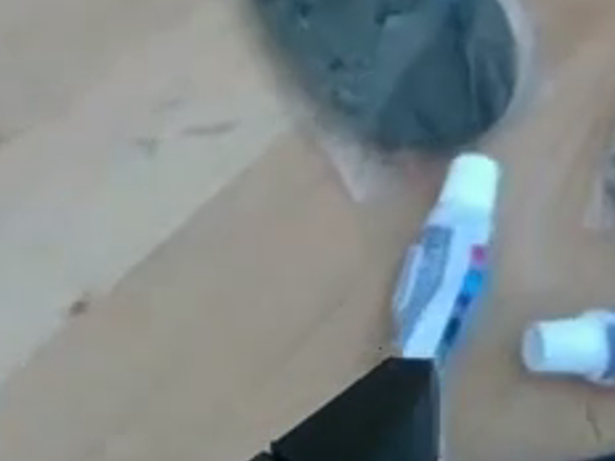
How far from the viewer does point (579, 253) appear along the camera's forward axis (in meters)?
0.280

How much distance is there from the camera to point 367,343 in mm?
255

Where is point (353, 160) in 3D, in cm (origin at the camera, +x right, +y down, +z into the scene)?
(1.5, -2.2, 27.2)

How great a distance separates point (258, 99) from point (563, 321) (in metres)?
0.116

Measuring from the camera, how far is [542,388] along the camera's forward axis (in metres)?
0.262

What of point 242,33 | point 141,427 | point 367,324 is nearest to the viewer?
point 141,427

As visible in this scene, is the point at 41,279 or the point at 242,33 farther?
the point at 242,33

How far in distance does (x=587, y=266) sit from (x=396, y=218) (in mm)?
68

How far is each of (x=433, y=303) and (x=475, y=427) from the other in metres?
0.044

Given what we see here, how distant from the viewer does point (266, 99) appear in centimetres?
27.2

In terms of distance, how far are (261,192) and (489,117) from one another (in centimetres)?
7.9

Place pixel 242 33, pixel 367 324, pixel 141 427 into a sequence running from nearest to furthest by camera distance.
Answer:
1. pixel 141 427
2. pixel 367 324
3. pixel 242 33

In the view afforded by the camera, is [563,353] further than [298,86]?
No

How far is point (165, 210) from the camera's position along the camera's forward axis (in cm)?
25.5

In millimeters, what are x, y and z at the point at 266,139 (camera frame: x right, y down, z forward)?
(-11, -28, 268)

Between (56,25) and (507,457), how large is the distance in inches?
7.17

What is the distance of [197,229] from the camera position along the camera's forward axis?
0.255 metres

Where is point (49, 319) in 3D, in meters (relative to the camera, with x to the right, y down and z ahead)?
(-0.064, 0.023, 0.239)

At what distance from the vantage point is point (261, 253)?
10.11 inches

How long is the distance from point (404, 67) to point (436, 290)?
76 mm

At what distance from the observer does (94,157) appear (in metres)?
0.255

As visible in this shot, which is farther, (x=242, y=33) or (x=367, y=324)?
(x=242, y=33)

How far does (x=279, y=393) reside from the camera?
245mm
